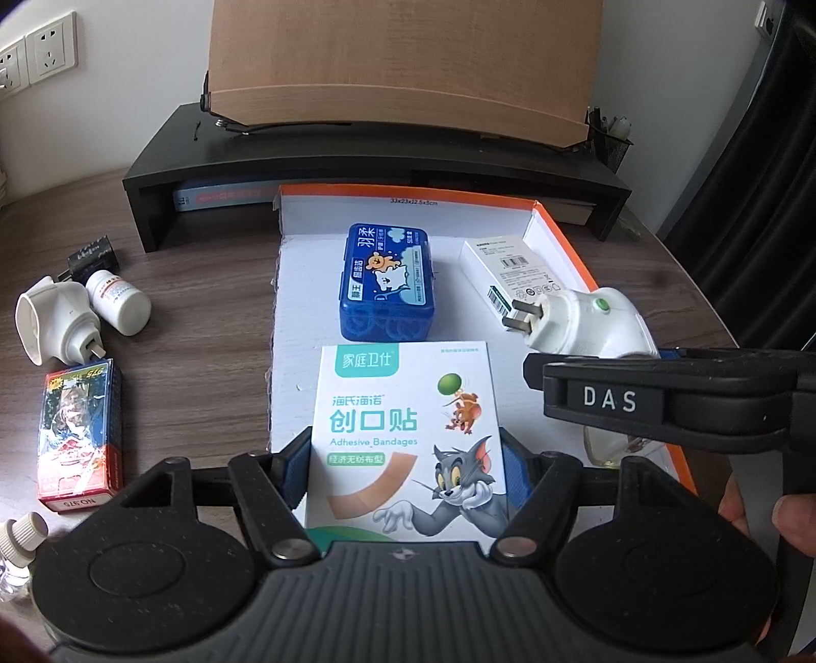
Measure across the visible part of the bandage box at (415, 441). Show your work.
Real span ≈ 6.6 cm
Edge pixels: (311, 441), (500, 441)
Span in the image = 500 − 311 = 189 px
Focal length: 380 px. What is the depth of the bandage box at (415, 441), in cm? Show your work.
Depth = focal length × real span ÷ span in the image = 380 × 6.6 ÷ 189 = 13.3 cm
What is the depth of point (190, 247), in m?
0.279
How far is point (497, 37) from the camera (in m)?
0.266
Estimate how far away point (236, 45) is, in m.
0.218
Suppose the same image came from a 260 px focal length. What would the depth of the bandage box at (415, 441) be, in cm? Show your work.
Depth = focal length × real span ÷ span in the image = 260 × 6.6 ÷ 189 = 9.1 cm
